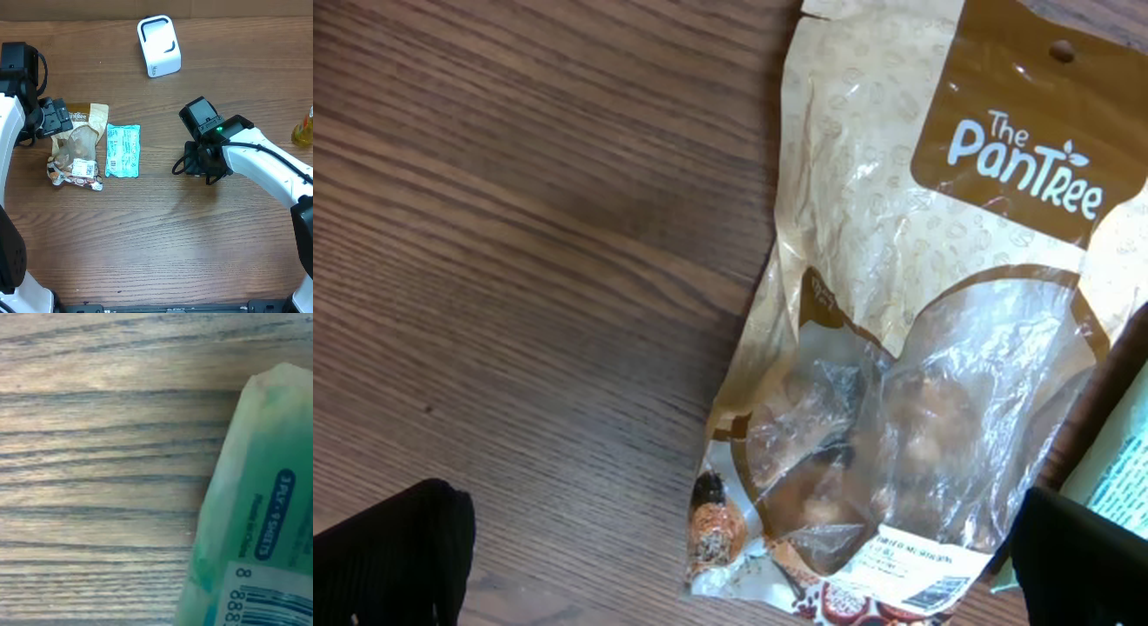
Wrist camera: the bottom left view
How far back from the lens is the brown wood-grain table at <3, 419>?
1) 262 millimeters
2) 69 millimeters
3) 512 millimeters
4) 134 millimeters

4)

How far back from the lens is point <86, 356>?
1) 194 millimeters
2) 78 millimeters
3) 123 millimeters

3)

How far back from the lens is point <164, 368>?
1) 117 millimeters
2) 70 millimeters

1)

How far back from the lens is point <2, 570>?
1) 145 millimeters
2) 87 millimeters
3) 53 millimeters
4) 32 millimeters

1)

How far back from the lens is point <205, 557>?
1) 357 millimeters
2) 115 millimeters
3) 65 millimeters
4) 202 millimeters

3)

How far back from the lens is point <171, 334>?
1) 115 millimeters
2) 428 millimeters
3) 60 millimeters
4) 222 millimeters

1)

